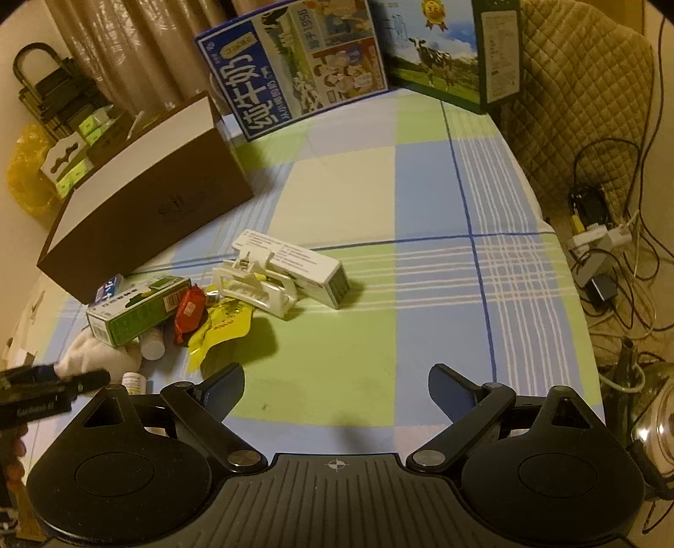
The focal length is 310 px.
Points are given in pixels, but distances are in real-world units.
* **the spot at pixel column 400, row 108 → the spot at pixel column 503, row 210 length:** 27.6 cm
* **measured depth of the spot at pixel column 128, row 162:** 47.2 cm
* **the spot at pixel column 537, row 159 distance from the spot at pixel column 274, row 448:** 69.6 cm
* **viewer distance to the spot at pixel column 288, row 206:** 37.1 cm
